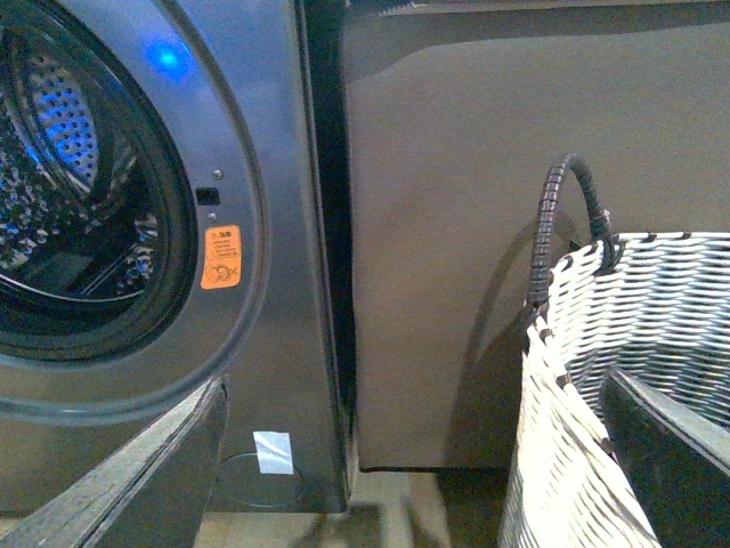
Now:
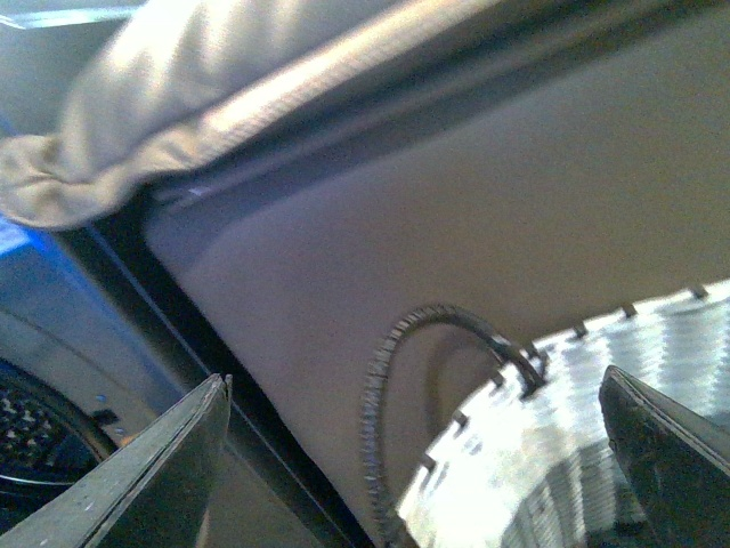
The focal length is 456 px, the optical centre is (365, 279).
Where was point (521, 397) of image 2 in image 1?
[595, 272]
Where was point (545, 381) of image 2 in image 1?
[613, 270]
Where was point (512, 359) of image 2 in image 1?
[603, 236]
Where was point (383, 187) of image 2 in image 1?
[568, 61]
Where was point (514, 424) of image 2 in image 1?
[581, 295]
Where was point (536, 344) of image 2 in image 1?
[620, 234]
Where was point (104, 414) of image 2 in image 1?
[206, 192]
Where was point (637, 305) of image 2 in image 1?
[689, 233]
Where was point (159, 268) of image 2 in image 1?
[332, 70]
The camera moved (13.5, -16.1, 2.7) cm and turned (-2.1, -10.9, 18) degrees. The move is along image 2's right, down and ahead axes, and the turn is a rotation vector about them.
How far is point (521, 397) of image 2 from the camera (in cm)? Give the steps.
Same point in image 1: (595, 272)
Lens distortion: small
Without the rotation = (595, 272) rotated by (2.1, 10.9, -18) degrees = (698, 159)
Parallax in y = 159 − 397 = -238 px
Pixels from centre = 159 − 279 = -120 px
Depth = (focal length × move down − pixels from centre × move ahead) / parallax = (456 × (-16.1) − (-120) × 2.7) / (-238) = (-7341.6 − (-324)) / (-238) = -7017.6 / (-238) = 29.5 cm
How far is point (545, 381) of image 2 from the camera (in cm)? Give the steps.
Same point in image 1: (613, 270)
Lens distortion: small
Without the rotation = (613, 270) rotated by (2.1, 10.9, -18) degrees = (719, 149)
Parallax in y = 149 − 381 = -232 px
Pixels from centre = 149 − 279 = -130 px
Depth = (focal length × move down − pixels from centre × move ahead) / parallax = (456 × (-16.1) − (-130) × 2.7) / (-232) = (-7341.6 − (-351)) / (-232) = -6990.6 / (-232) = 30.1 cm
